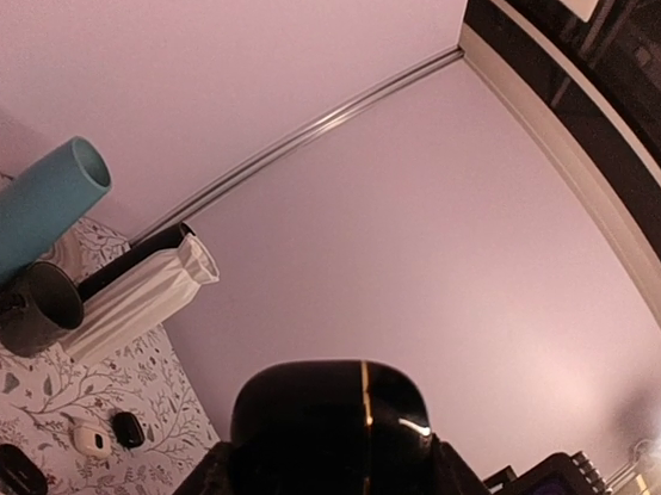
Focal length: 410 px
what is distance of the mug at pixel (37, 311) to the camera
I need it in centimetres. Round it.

approximately 35 centimetres

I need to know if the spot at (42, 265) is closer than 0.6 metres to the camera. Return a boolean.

true

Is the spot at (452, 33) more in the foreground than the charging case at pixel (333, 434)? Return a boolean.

false

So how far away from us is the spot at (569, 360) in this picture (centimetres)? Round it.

approximately 72 centimetres

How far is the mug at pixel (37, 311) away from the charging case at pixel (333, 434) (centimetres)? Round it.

approximately 41 centimetres

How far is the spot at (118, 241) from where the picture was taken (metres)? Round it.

approximately 0.81 metres

